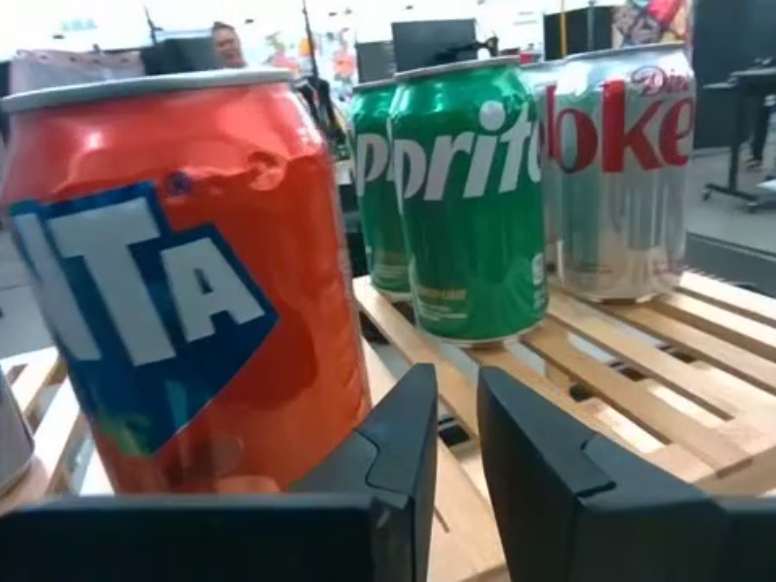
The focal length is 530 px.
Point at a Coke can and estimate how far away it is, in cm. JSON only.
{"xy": [621, 96], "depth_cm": 23.0}
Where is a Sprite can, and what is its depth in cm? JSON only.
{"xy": [463, 115], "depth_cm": 20.2}
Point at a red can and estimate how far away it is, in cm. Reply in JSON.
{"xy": [168, 204], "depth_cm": 10.0}
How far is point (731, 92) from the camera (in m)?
3.668
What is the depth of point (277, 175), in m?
0.107
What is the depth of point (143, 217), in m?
0.101
